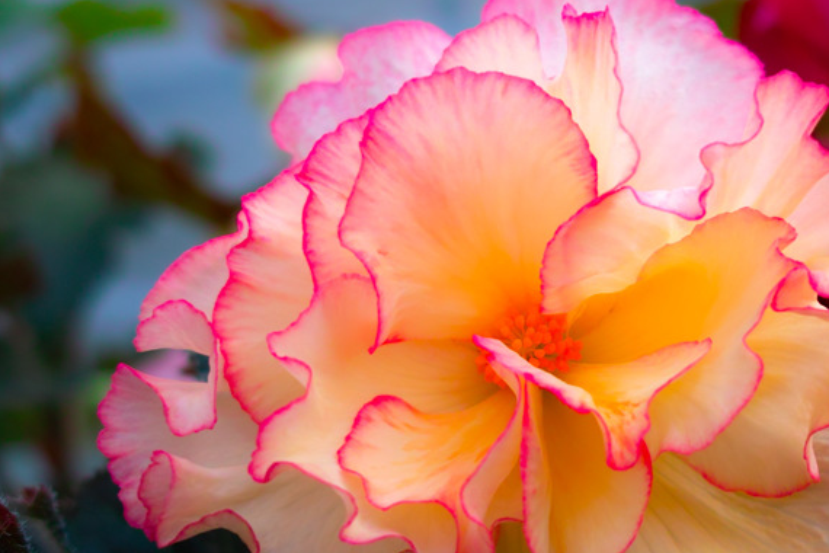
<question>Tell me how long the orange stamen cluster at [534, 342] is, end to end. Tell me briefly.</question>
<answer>The actual length of the orange stamen cluster at [534, 342] is close to 1.5 centimeters.</answer>
